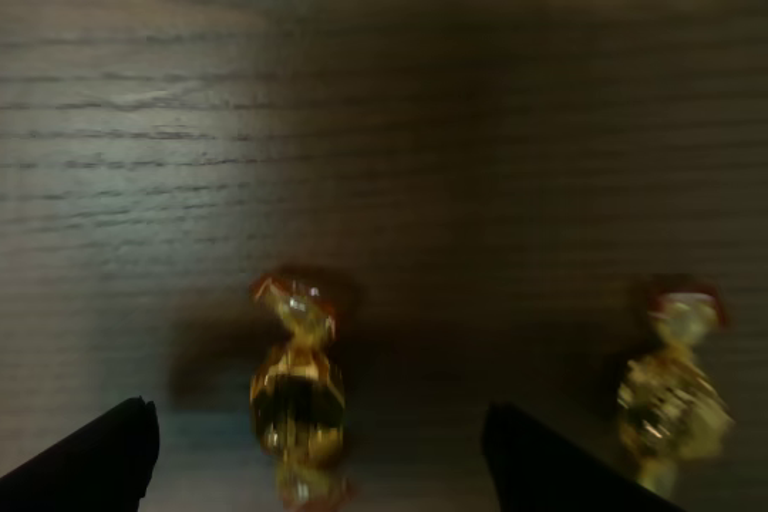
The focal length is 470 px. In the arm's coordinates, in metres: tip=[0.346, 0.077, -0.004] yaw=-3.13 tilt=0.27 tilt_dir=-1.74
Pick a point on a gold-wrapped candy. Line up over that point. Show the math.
Gold-wrapped candy: at (674, 418)
Spot straight below the gripper: (327, 403)
Gap right in the image ≈ 0.073 m
Gap up in the image ≈ -0.001 m
Image right, in the arm's axes = (cos(yaw), sin(yaw)) = (cos(-3.13), sin(-3.13)) = (-1.000, -0.012)
Image up, in the arm's axes = (-sin(yaw), cos(yaw)) = (0.012, -1.000)
Move = gap right × image right + gap up × image up = 0.073 × (-1.000, -0.012) + (-0.001) × (0.012, -1.000) = (-0.073, 0.000) m
Target = tip + move = (0.346, 0.077) + (-0.073, 0.000) = (0.273, 0.077) m
Length of the move = √((-0.073)² + 0.000²) = 0.073 m
Lined up before the move (within 0.02 m)? 0.073 ≥ 0.02, so no
